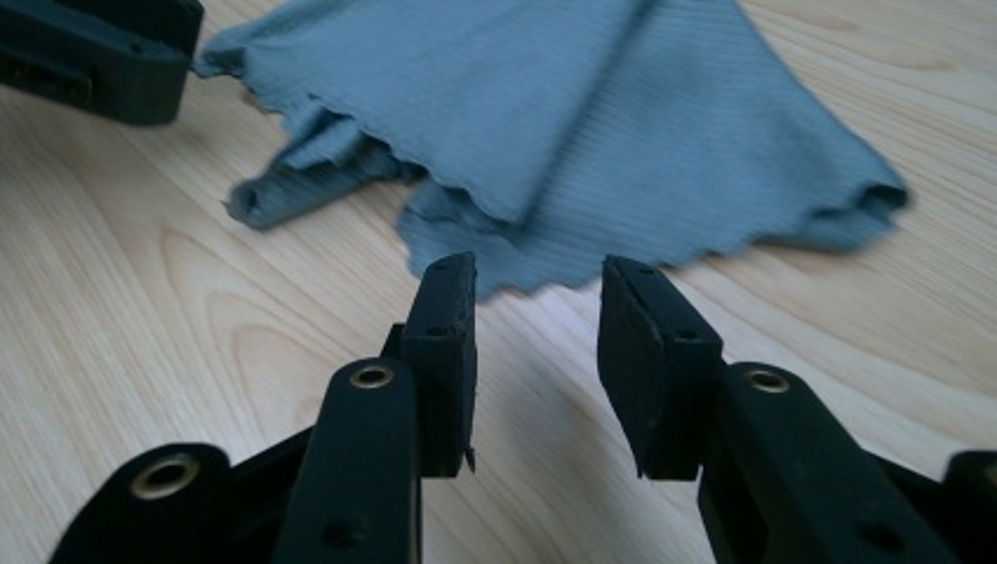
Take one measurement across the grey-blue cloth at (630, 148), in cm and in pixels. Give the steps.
Physical size ≈ 16.3 cm
Edge pixels: (288, 148), (868, 148)
Apparent size = 868 - 288 = 580 px
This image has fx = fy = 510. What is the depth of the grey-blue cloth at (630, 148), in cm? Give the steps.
Distance from the camera = focal length · physical size / apparent size = 510 · 16.3 / 580 = 14.3 cm
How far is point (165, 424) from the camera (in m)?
0.124
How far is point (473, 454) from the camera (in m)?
0.115
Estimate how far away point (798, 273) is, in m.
0.137
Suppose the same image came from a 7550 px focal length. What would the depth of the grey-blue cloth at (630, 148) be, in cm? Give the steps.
Distance from the camera = focal length · physical size / apparent size = 7550 · 16.3 / 580 = 212.2 cm
